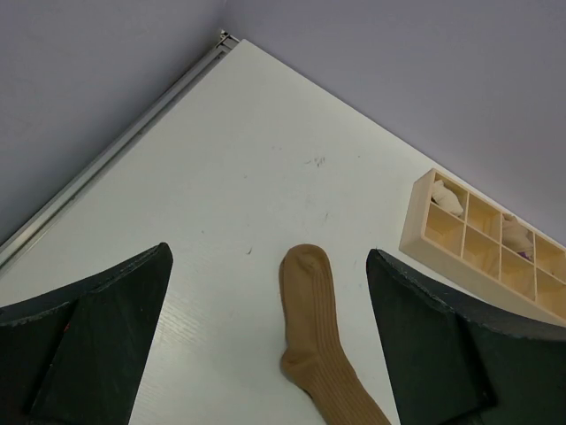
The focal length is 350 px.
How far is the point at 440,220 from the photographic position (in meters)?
0.59

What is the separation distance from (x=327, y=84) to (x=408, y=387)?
65.7 centimetres

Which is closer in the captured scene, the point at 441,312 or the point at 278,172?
the point at 441,312

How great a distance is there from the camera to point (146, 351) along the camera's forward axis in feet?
0.41

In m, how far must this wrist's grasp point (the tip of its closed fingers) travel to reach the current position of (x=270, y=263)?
0.34

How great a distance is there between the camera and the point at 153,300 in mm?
130

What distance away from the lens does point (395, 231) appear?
0.59 meters

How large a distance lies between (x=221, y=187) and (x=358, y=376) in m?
0.32

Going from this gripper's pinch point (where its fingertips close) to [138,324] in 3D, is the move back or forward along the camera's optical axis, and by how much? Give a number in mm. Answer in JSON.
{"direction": "back", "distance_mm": 32}

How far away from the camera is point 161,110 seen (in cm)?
55.3

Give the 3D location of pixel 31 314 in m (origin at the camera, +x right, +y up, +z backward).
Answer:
(-0.054, -0.022, -0.074)

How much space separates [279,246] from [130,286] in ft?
1.29

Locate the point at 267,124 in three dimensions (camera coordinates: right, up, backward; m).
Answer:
(-0.024, 0.155, -0.596)

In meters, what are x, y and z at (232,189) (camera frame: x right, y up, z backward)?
(-0.074, 0.038, -0.517)

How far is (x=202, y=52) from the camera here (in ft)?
2.15

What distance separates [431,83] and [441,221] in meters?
0.24

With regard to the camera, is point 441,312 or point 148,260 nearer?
point 441,312

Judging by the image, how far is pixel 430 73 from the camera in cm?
57.9

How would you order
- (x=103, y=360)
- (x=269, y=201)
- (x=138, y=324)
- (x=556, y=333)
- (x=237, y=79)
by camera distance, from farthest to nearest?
(x=237, y=79) > (x=269, y=201) > (x=138, y=324) > (x=103, y=360) > (x=556, y=333)

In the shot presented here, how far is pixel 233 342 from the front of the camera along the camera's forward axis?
1.386 ft

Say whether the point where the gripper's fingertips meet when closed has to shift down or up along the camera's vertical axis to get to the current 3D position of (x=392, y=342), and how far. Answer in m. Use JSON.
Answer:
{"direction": "down", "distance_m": 0.026}

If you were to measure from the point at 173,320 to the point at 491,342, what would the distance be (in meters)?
0.40

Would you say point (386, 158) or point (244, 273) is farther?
point (386, 158)

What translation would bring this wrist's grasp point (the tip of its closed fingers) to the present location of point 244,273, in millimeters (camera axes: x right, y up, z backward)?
(-44, -61, -316)

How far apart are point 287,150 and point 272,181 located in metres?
0.07

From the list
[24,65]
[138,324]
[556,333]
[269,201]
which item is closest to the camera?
[556,333]

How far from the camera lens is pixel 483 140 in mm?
628
